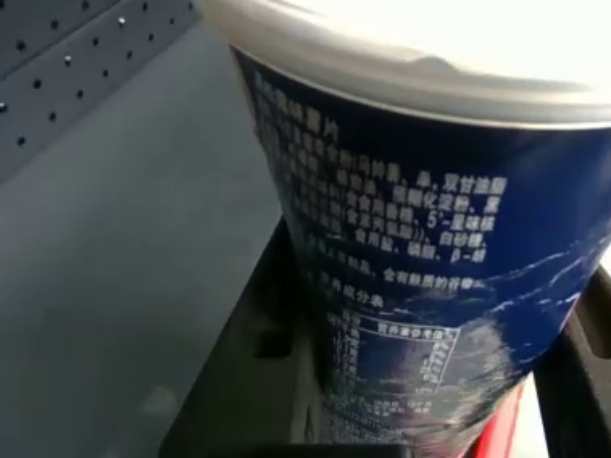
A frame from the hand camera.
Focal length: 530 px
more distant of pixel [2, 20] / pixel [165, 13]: pixel [165, 13]
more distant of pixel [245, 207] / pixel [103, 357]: pixel [245, 207]
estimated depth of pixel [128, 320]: 281 millimeters
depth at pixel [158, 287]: 292 millimeters
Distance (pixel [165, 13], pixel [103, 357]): 280 millimeters
